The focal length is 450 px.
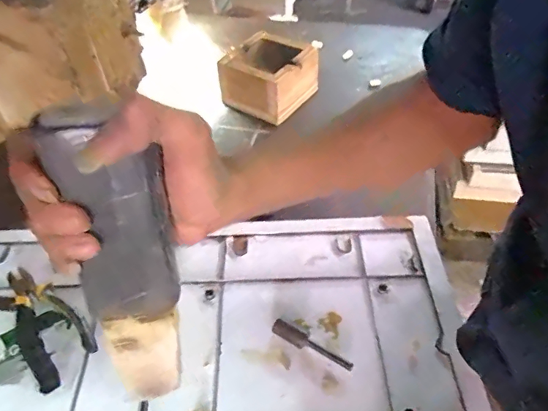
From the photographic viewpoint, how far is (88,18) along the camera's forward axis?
37.4 cm

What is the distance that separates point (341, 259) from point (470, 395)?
18.3 cm

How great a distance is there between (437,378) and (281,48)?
1.874 ft

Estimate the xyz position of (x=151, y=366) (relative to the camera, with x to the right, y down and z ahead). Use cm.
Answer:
(-8.4, 10.9, 30.1)

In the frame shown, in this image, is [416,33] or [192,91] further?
[192,91]

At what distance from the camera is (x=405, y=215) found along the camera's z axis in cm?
55.8

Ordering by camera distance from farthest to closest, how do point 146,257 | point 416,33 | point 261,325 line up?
point 416,33 > point 261,325 > point 146,257

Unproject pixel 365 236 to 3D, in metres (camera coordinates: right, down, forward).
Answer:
(0.110, 0.037, 0.540)

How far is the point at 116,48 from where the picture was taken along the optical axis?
0.41 m

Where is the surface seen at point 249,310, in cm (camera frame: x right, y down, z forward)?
(-2.6, 11.3, 48.1)

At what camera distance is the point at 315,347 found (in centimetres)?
44.2

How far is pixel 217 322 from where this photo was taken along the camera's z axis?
46.9 centimetres

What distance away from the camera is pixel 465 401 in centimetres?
41.2

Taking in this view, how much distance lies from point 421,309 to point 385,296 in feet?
0.12

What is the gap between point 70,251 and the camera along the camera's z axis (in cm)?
23.0

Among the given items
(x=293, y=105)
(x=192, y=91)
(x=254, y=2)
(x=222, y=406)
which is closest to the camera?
(x=222, y=406)

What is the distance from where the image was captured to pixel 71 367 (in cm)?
44.0

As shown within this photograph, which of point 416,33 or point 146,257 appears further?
point 416,33

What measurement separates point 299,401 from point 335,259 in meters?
0.17

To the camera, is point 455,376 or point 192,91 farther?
point 192,91

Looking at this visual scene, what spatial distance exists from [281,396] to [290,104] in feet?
1.50

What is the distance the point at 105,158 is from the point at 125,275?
0.278 ft

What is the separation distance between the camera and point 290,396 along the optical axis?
1.369 ft
